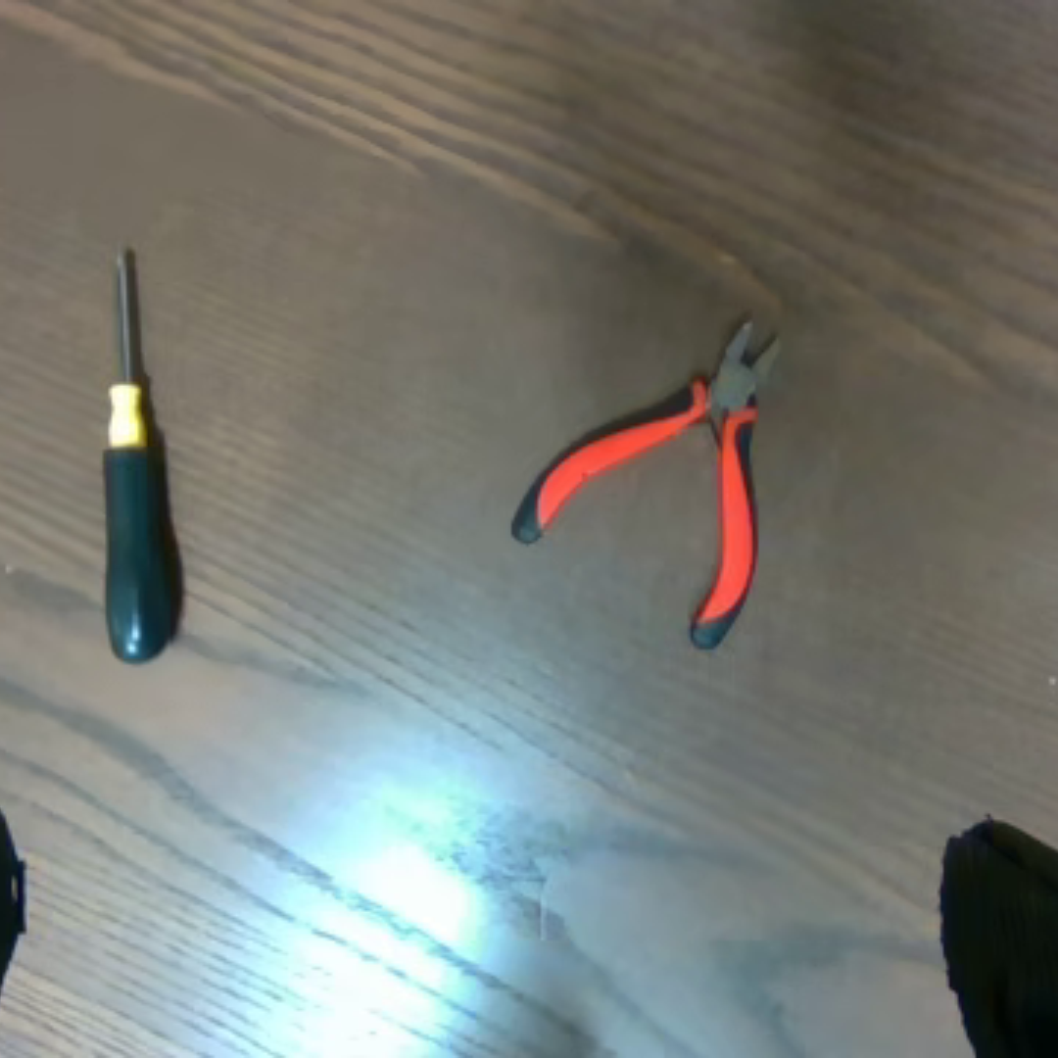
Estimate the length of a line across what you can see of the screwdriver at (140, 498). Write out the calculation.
Actual size ≈ 14.4 cm
Endpoints: (136, 274), (143, 659)
Size in the image = √((143 - 136)² + (659 - 274)²) = 385 px
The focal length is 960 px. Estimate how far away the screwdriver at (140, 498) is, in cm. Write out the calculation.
Distance from the camera = focal length · actual size / size in the image = 960 · 14.4 / 385 = 35.9 cm
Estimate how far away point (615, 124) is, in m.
0.339
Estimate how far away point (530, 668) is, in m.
0.338
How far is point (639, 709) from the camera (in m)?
0.333
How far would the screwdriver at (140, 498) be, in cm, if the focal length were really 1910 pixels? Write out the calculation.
Distance from the camera = focal length · actual size / size in the image = 1910 · 14.4 / 385 = 71.4 cm
